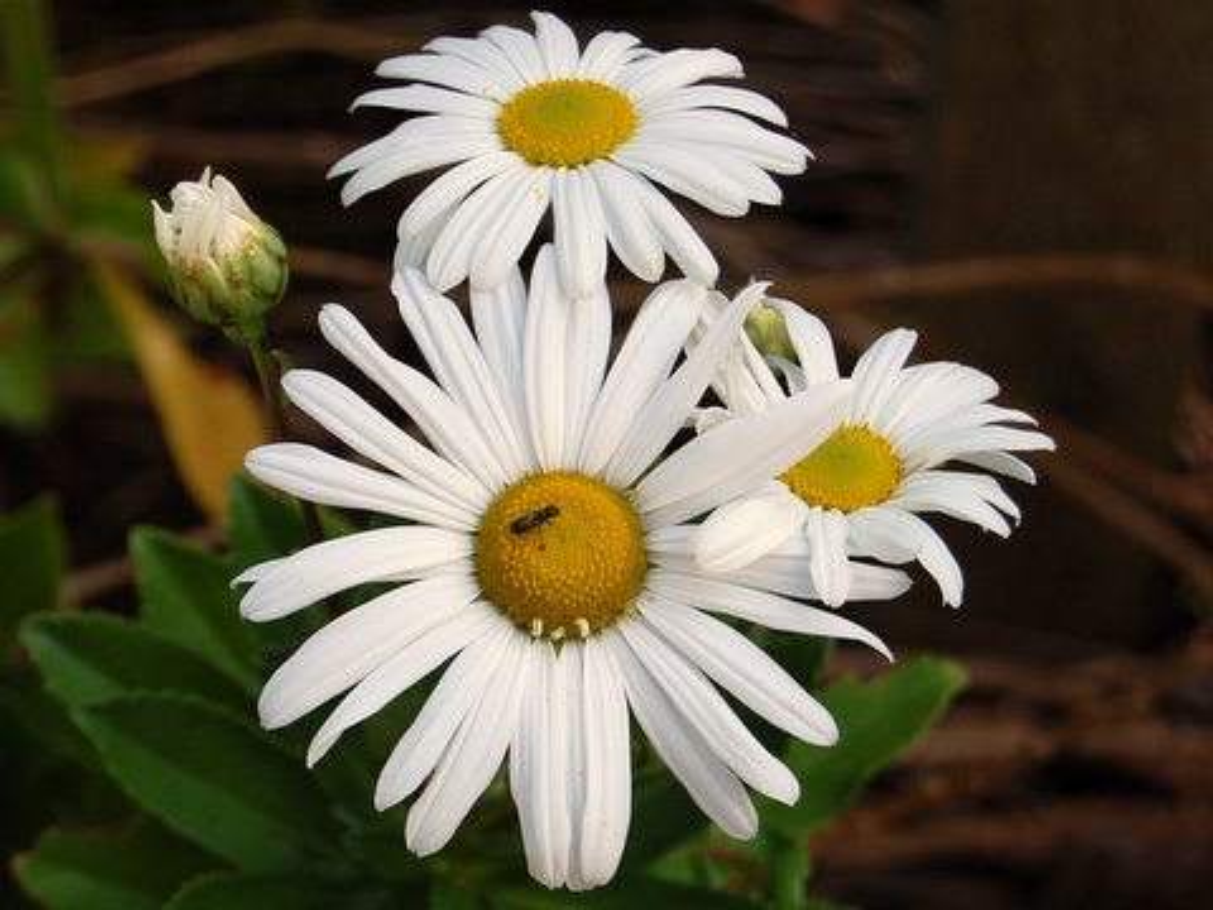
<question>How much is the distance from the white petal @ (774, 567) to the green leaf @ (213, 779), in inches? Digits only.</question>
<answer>4.0</answer>
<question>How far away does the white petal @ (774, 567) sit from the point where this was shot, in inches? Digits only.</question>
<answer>11.0</answer>
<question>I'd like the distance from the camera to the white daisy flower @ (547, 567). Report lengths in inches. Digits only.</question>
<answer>11.2</answer>
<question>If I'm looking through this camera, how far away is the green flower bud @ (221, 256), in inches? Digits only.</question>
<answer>11.7</answer>
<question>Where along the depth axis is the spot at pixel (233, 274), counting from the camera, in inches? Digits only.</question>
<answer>11.7</answer>
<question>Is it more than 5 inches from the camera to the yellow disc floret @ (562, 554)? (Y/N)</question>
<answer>Y</answer>
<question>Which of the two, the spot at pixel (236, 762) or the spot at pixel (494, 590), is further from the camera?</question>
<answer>spot at pixel (236, 762)</answer>
